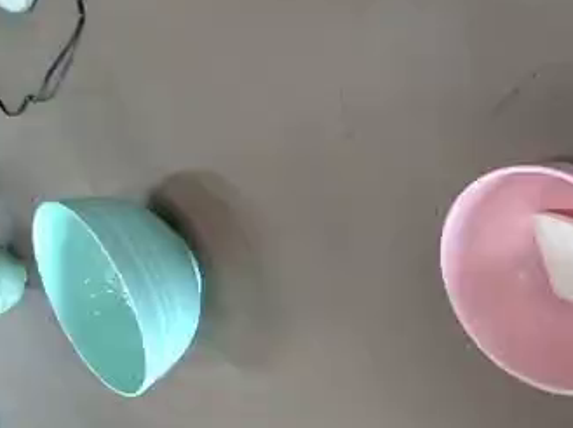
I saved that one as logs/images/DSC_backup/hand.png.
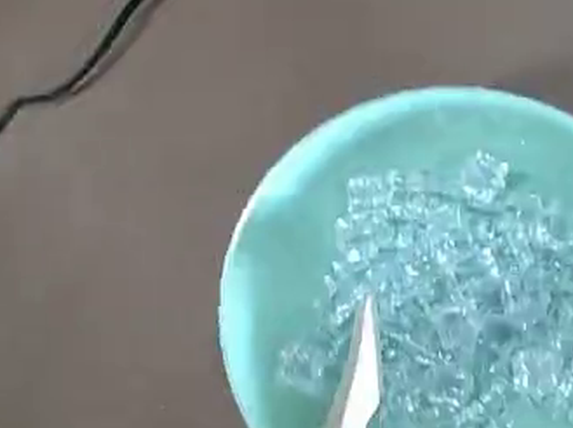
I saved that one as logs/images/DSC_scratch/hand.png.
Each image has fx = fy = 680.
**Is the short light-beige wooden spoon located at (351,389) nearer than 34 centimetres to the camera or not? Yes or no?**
Yes

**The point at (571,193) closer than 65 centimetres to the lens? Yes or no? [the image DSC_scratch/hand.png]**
Yes

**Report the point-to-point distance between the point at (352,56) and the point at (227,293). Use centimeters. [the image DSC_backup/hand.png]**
Roughly 30.0 centimetres

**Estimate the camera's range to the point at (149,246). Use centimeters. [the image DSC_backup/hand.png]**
Roughly 61.5 centimetres

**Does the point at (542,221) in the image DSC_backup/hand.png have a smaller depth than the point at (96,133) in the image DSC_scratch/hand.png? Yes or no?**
Yes

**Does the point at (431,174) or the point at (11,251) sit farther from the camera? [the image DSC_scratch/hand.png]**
The point at (11,251)

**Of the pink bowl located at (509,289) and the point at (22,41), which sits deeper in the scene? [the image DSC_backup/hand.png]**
The point at (22,41)

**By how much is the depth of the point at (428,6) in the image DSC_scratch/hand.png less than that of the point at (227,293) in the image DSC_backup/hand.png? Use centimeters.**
31.0 centimetres

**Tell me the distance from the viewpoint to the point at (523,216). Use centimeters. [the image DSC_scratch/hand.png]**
Roughly 30.4 centimetres

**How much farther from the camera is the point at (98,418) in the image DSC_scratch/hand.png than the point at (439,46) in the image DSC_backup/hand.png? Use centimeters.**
6.8 centimetres

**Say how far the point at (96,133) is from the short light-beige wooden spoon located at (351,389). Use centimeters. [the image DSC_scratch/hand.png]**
Roughly 30.4 centimetres

